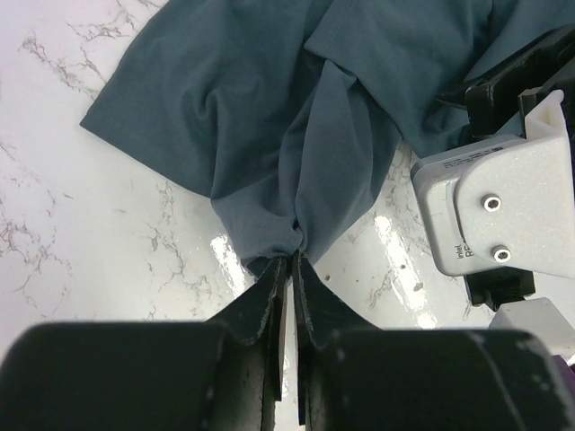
Prompt: Determine whether pixel (x=271, y=54) is positioned at a distance of less than 18 cm from the camera.
1. Yes
2. No
Response: 2.

Prompt: Determine whether pixel (x=216, y=216) is positioned at a distance of less than 20 cm from the camera.
1. No
2. Yes
Response: 1.

Prompt: Determine whether pixel (x=109, y=290) is positioned at a distance of less than 10 cm from the camera.
1. Yes
2. No
Response: 2.

Prompt: Determine whether pixel (x=464, y=118) is positioned at a distance of less than 70 cm from the camera.
1. Yes
2. No
Response: 1.

Prompt: Determine whether pixel (x=438, y=312) is positioned at a distance of less than 80 cm from the camera.
1. No
2. Yes
Response: 2.

Prompt: Determine whether pixel (x=327, y=271) is positioned at a distance of less than 60 cm from the camera.
1. No
2. Yes
Response: 2.

Prompt: Estimate the distance from the camera to pixel (x=440, y=215).
1. 2.8 cm
2. 11.8 cm
3. 4.6 cm
4. 7.4 cm
Response: 2.

Prompt: Measure pixel (x=327, y=271) to pixel (x=216, y=216), straight line.
1. 11.0 cm
2. 17.3 cm
Response: 1.

